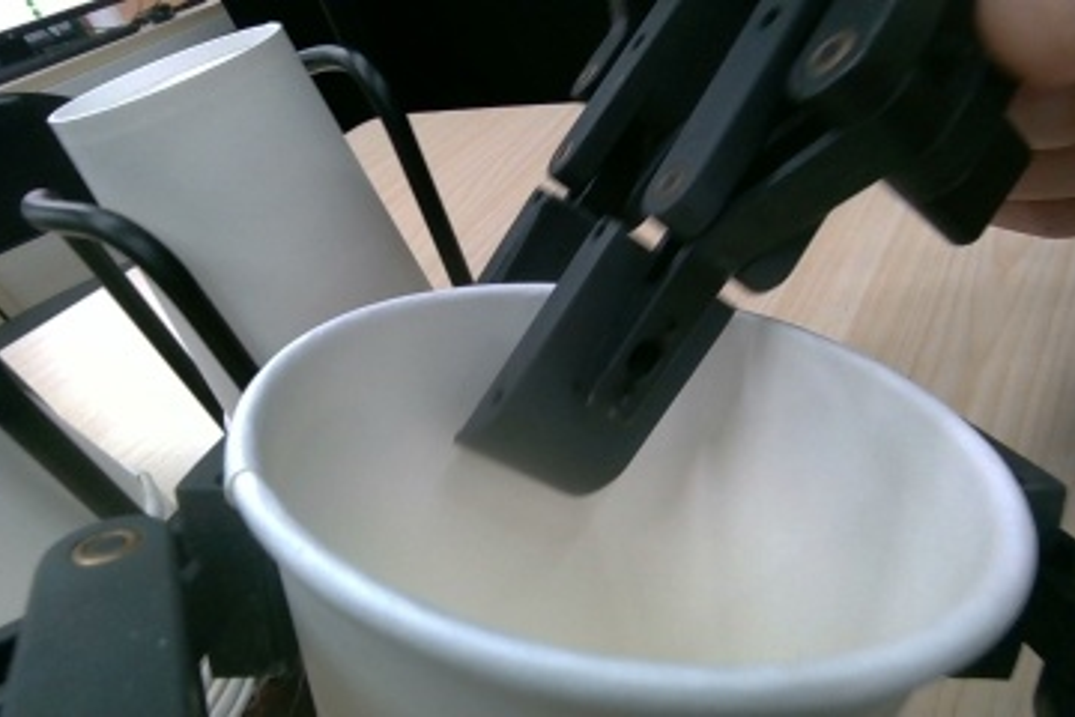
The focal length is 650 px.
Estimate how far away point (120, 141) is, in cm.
12.9
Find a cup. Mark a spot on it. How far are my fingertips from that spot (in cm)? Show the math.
Where the fingertips would meet: at (572, 401), depth ≈ 11.4 cm
Cup: at (721, 506), depth ≈ 9.8 cm
Forward = object depth − fingertip depth = 9.8 − 11.4 = -1.6 cm
Right of the fingertips ≈ 2.1 cm
Down from the fingertips ≈ 1.5 cm
Straight-line distance = √(forward² + right² + down²) = √((-1.6)² + 2.1² + 1.5²) = 3.0 cm
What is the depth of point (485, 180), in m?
0.43
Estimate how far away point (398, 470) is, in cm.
9.3
